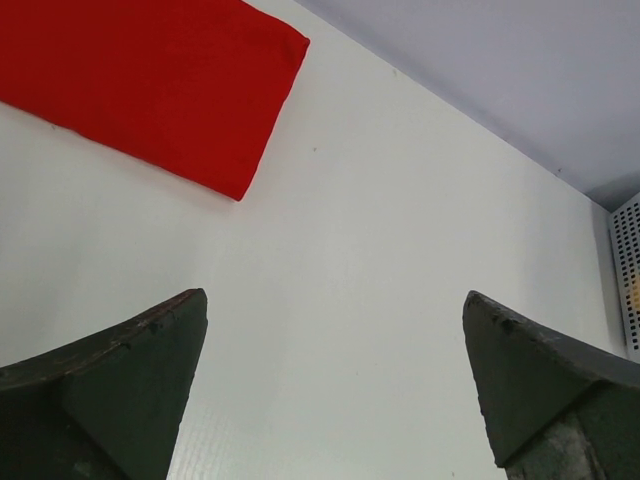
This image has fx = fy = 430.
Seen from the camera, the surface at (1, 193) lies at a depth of 30.8 cm.
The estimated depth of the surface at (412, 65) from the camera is 61.4 cm.
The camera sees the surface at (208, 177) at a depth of 37.8 cm.
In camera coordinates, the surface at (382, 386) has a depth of 40.1 cm.
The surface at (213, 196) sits 38.8 cm from the camera.
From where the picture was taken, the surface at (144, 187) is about 36.0 cm away.
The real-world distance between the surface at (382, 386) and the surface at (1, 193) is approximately 34.3 cm.
